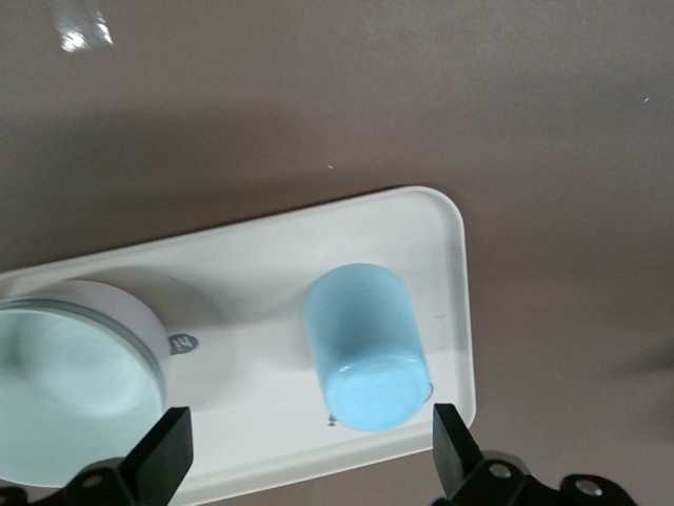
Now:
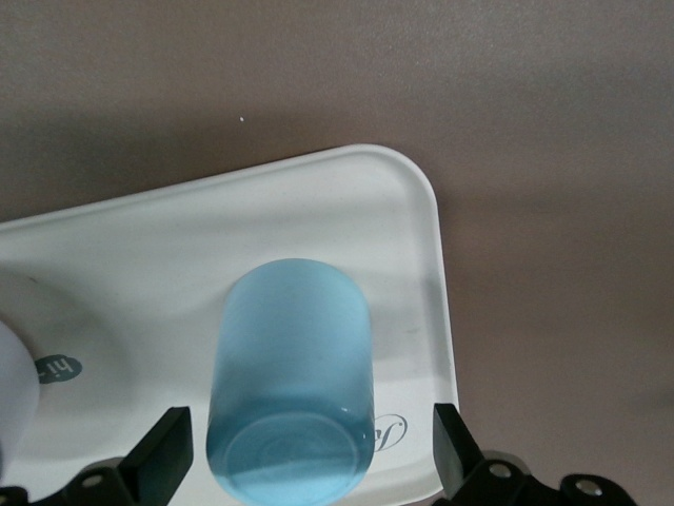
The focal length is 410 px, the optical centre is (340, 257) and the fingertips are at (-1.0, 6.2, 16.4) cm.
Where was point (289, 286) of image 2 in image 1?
[361, 283]
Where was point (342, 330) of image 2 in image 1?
[403, 312]
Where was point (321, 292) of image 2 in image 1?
[384, 287]
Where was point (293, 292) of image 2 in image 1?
[365, 287]
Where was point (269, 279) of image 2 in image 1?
[344, 278]
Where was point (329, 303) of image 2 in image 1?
[390, 294]
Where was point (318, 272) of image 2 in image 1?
[376, 273]
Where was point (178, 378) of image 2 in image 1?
[269, 352]
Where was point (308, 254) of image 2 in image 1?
[368, 260]
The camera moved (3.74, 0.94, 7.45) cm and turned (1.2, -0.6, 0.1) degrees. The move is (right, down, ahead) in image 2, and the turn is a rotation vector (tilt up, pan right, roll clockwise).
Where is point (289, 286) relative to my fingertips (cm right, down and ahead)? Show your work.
Match in image 1: (361, 283)
Lens distortion: small
Without the rotation = (361, 283) rotated by (-1.2, 0.6, -0.1) degrees = (365, 292)
Disparity in x = 365 − 289 = 76 px
Pixels from centre = 365 − 340 = 25 px
Depth = (focal length × move right − pixels from centre × move ahead) / disparity = (410 × 3.74 − 25 × 7.45) / 76 = (1533.4 − 186.25) / 76 = 1347.15 / 76 = 17.7 cm
Right of the camera = (x − centre x) × depth / focal length = (289 − 340) × 17.7 / 410 = -2.2 cm
Down from the camera = (y − centre y) × depth / focal length = (286 − 257) × 17.7 / 410 = 1.3 cm
Offset = (right, down, depth) − fingertips = (-2.2, 1.3, 17.7) − (-1.0, 6.2, 16.4) = (-1.2, -4.9, 1.3) cm
Between the fingers? no
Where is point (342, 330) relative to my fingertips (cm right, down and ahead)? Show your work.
Match in image 1: (403, 312)
Lens distortion: small
Without the rotation = (403, 312) rotated by (-1.2, 0.6, -0.1) degrees = (408, 321)
Disparity in x = 408 − 342 = 66 px
Pixels from centre = 408 − 340 = 68 px
Depth = (focal length × move right − pixels from centre × move ahead) / disparity = (410 × 3.74 − 68 × 7.45) / 66 = (1533.4 − 506.6) / 66 = 1026.8 / 66 = 15.6 cm
Right of the camera = (x − centre x) × depth / focal length = (342 − 340) × 15.6 / 410 = 0.1 cm
Down from the camera = (y − centre y) × depth / focal length = (330 − 257) × 15.6 / 410 = 2.8 cm
Offset = (right, down, depth) − fingertips = (0.1, 2.8, 15.6) − (-1.0, 6.2, 16.4) = (1.1, -3.4, -0.8) cm
Between the fingers? no
